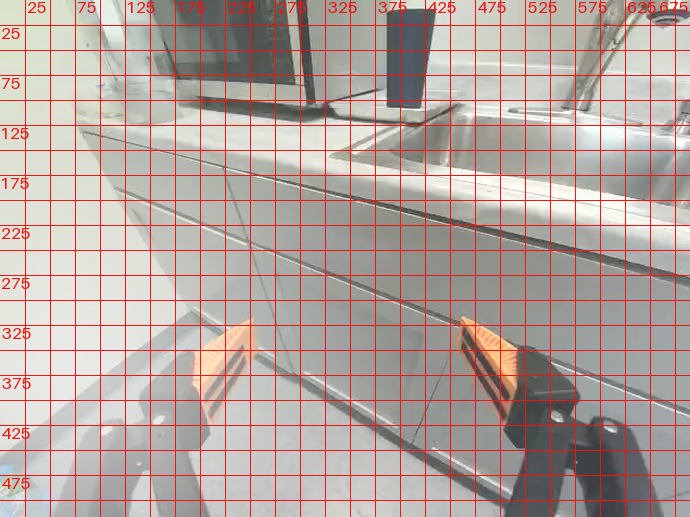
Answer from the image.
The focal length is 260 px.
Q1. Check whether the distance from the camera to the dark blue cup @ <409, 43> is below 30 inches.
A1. yes

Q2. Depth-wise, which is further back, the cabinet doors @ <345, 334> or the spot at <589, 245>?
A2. cabinet doors @ <345, 334>

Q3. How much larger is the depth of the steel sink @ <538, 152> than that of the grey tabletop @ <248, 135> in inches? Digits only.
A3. 4.4

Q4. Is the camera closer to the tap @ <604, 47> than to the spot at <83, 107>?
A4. yes

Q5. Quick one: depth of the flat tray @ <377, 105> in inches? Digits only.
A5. 21.5

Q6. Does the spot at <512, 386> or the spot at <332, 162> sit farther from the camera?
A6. spot at <332, 162>

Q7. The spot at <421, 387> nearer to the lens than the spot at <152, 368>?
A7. yes

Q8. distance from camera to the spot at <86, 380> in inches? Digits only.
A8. 37.3

